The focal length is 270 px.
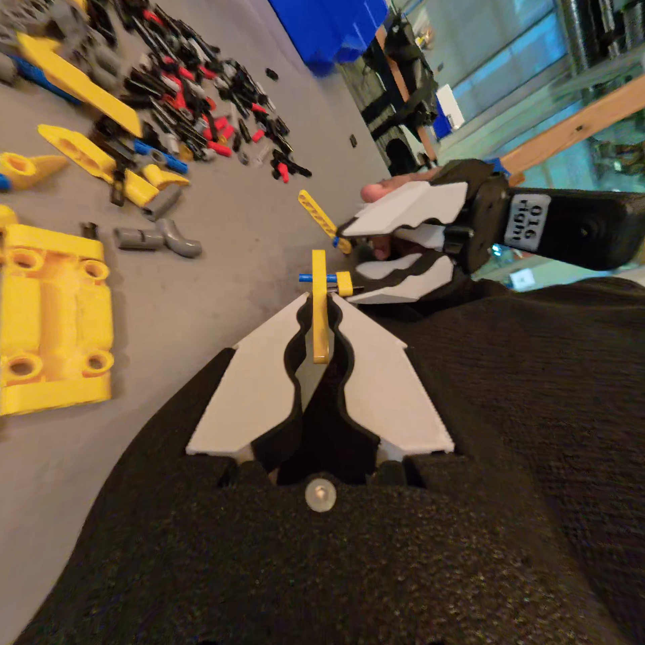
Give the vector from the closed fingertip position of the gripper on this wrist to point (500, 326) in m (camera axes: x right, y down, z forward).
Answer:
(0.145, 0.018, 0.068)

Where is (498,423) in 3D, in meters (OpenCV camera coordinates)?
(0.106, 0.061, 0.162)

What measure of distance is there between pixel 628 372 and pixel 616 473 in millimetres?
72

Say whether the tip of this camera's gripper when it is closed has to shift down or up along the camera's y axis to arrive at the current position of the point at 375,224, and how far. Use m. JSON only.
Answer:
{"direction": "up", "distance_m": 0.041}

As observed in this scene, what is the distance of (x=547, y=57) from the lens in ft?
14.444

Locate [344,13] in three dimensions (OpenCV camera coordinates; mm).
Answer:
(25, -350, 307)

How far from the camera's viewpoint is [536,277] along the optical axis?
12.723ft

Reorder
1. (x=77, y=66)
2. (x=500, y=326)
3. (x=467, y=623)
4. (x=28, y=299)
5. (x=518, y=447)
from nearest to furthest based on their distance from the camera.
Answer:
(x=467, y=623), (x=28, y=299), (x=77, y=66), (x=518, y=447), (x=500, y=326)

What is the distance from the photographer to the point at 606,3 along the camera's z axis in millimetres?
3226

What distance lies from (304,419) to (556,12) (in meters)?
6.915

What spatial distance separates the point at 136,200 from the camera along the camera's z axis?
11.7 centimetres

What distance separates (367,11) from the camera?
43.4cm

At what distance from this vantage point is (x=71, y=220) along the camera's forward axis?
0.100 meters

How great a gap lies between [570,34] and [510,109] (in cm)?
97.1

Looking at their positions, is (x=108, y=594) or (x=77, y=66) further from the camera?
(x=77, y=66)

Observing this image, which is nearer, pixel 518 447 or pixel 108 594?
pixel 108 594

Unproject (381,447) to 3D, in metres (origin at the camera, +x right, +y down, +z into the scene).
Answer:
(0.014, 0.030, 0.066)

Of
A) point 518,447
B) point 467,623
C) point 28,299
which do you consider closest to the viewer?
point 467,623

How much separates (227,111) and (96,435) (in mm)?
212

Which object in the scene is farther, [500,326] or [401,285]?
[500,326]

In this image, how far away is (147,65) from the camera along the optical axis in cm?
14.4

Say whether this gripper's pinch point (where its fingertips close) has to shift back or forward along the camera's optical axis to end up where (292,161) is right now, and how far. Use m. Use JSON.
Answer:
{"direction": "forward", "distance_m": 0.081}

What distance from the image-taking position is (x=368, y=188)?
20.3cm

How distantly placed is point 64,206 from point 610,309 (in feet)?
1.183

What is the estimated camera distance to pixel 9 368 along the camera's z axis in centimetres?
7.3

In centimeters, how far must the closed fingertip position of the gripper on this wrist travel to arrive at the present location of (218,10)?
27.7

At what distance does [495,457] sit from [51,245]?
0.461 feet
